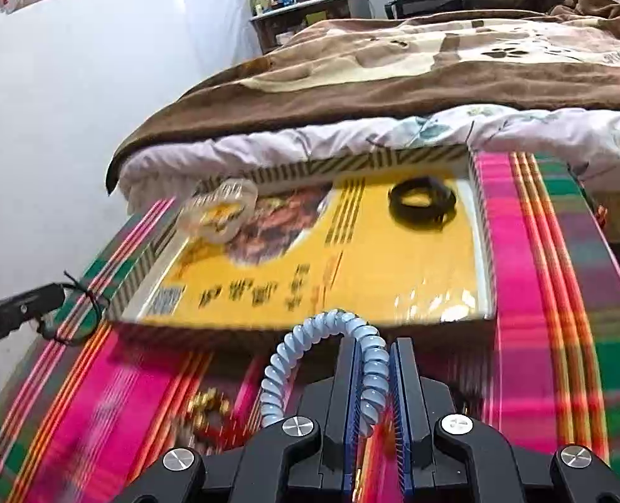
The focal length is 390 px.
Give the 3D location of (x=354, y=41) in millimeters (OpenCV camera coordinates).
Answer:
(138, -760, 1242)

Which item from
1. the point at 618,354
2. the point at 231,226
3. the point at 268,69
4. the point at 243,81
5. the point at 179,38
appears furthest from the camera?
the point at 179,38

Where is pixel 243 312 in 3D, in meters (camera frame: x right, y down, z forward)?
(-0.055, 0.050, 0.312)

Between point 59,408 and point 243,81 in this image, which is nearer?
point 59,408

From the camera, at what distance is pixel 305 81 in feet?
3.21

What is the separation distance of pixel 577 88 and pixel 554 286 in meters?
0.67

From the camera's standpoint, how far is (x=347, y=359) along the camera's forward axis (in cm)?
10.6

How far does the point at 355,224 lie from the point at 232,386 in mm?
183

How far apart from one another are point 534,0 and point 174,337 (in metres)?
2.48

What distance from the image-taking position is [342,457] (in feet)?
0.23

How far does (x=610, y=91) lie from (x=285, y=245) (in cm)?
75.7

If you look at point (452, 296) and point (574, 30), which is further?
point (574, 30)

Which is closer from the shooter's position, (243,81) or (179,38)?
(243,81)

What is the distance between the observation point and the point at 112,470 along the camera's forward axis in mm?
227

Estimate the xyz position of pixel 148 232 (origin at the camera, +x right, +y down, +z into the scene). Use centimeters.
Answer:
(-22.1, -2.6, 49.3)

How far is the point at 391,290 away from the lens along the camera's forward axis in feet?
0.92

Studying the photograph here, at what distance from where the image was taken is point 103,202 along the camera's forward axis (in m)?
1.49

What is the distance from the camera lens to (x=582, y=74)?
2.221 ft

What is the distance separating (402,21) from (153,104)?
4.339 feet

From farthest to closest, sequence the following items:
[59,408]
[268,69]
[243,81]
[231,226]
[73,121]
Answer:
[73,121] → [268,69] → [243,81] → [231,226] → [59,408]

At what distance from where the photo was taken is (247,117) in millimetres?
843

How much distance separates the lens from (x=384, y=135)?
2.112 feet

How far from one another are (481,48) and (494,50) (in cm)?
6.5
